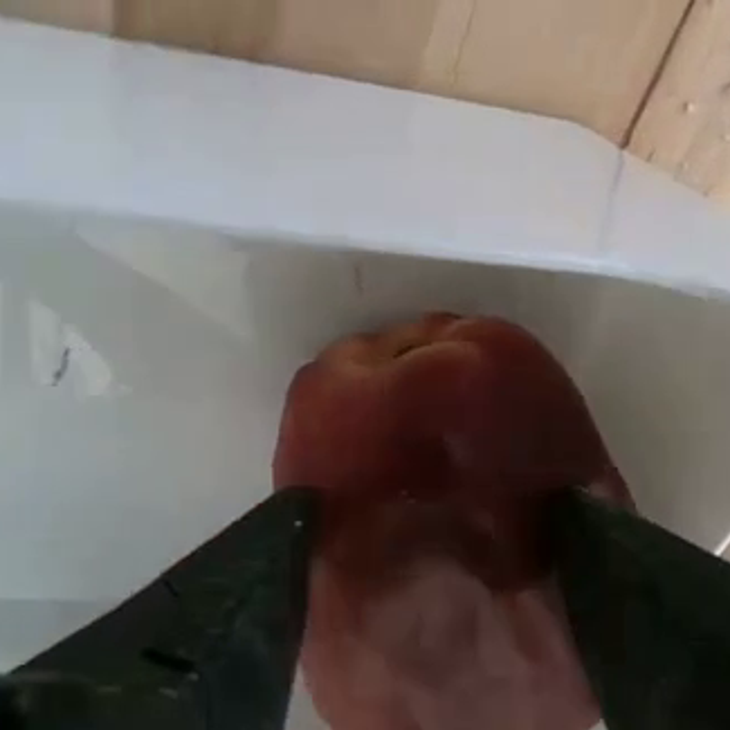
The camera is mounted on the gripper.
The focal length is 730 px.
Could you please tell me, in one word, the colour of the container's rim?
White
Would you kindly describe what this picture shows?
A gripper with dark fingers is at a rounded red fruit inside a white container, with a light wooden surface visible beyond the rim.
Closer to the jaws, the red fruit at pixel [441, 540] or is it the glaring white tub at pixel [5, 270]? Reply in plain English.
That would be the red fruit.
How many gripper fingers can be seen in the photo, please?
Two fingers
